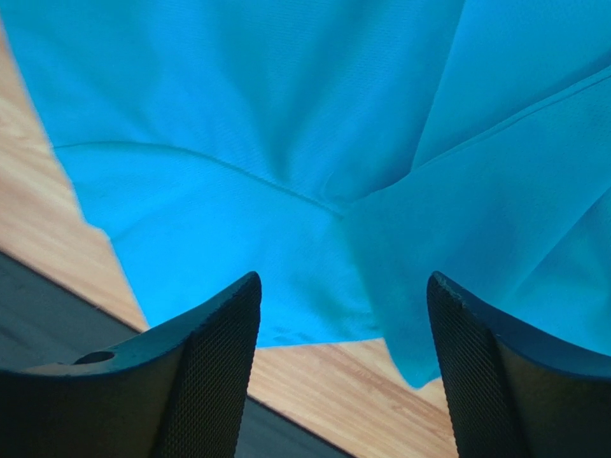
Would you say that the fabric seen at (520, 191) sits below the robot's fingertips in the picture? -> no
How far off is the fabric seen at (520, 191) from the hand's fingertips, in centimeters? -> 7.3 cm
